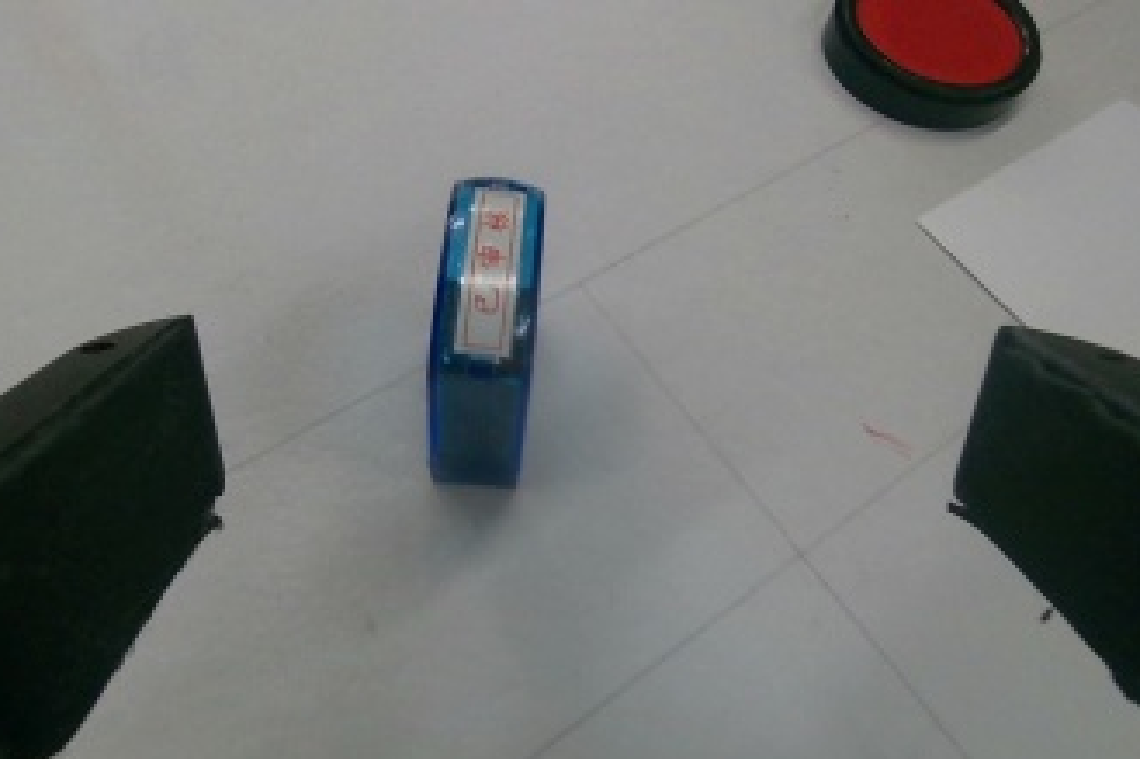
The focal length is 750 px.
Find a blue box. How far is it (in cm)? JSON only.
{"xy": [483, 330], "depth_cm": 13.6}
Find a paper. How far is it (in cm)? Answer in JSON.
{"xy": [1110, 233], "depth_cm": 23.0}
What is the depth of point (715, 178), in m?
0.23
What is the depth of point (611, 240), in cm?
21.7
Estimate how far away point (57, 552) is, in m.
0.06
